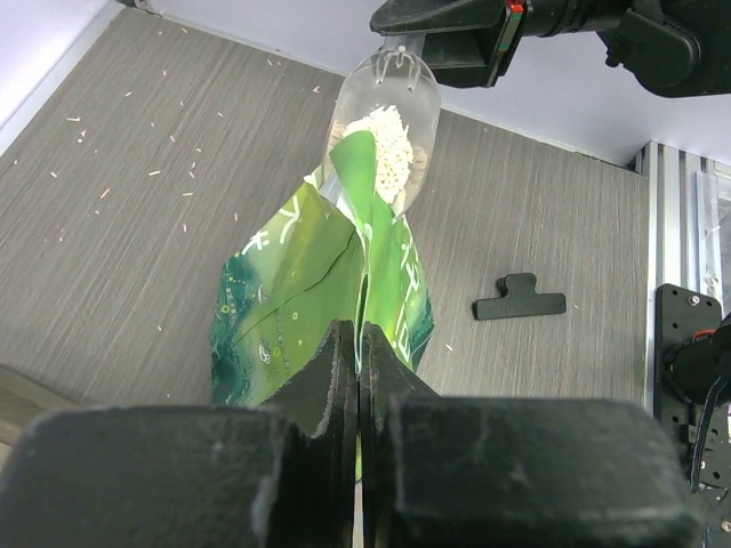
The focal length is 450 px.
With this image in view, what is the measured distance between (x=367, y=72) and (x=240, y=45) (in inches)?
15.05

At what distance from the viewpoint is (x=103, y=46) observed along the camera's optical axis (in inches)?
21.06

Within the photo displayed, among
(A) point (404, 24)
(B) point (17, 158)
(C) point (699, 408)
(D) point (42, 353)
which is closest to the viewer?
(A) point (404, 24)

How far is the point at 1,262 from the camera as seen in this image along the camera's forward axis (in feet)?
1.371

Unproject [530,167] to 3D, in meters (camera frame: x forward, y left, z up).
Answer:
(0.548, -0.201, 0.134)

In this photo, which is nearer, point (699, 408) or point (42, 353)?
point (42, 353)

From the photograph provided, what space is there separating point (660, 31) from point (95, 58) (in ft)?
1.879

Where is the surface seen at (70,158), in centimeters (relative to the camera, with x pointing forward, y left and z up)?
(47.0, 31.4, 12.5)

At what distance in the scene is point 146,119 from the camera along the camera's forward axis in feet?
1.645

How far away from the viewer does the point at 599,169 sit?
1.847ft

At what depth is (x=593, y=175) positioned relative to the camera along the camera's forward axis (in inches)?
21.96

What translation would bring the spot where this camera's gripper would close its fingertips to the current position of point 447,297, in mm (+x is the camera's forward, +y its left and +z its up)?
(315, -87, -3)

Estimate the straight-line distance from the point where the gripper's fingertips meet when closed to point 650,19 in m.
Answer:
0.280

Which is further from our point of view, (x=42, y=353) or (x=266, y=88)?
(x=266, y=88)

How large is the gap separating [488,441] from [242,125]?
1.771 ft

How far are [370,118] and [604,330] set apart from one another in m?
0.368

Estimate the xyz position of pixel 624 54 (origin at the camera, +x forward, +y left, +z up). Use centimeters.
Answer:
(29.4, -17.1, 14.7)

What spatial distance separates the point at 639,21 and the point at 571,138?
1.167ft

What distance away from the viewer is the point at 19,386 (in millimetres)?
304

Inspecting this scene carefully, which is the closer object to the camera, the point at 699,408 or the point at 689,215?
the point at 699,408

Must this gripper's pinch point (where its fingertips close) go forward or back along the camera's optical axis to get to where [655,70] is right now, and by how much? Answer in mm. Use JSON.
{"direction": "forward", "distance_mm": 134}

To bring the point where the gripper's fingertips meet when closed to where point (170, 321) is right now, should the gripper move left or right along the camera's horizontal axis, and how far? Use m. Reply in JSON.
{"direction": "left", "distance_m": 0.179}

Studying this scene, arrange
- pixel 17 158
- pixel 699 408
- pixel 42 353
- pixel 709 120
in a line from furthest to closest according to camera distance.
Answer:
pixel 709 120, pixel 17 158, pixel 699 408, pixel 42 353

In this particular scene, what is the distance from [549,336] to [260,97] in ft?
1.397

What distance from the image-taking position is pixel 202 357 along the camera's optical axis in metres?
0.408

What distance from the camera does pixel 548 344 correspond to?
0.458 meters

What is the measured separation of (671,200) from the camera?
0.557 metres
